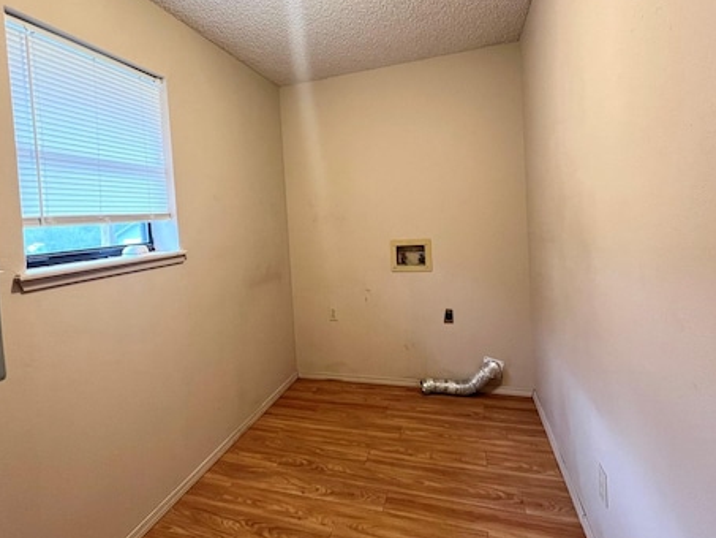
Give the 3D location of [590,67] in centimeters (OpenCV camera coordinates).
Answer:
(77, -69, 131)

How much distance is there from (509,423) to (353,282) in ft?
4.81

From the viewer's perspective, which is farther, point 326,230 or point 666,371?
point 326,230

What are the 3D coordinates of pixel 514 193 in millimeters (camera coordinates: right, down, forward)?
(1123, -579, 2897)

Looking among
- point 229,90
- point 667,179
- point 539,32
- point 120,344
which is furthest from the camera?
point 229,90

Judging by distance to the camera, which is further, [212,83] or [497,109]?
[497,109]

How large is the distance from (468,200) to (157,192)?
2.21m

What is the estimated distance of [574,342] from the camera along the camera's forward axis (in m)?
1.79

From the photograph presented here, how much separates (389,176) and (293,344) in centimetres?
169

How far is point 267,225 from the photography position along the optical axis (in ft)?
9.66

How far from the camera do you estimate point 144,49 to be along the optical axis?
166 cm

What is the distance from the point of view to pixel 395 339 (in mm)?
3257

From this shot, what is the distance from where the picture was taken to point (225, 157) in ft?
7.72

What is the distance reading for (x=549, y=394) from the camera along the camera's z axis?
2472 mm

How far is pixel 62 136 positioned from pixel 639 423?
217cm

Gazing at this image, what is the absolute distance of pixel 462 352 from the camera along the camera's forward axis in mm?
3150

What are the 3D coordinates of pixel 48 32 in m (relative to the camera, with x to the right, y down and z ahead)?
(-1.21, -0.92, 1.24)

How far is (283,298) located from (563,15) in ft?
8.45

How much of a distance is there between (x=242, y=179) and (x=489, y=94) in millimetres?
1929

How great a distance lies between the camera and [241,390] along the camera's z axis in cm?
255

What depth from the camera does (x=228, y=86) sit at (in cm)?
238

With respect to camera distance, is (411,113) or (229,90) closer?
(229,90)

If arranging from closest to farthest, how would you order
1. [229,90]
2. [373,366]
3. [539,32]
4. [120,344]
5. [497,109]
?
[120,344]
[539,32]
[229,90]
[497,109]
[373,366]
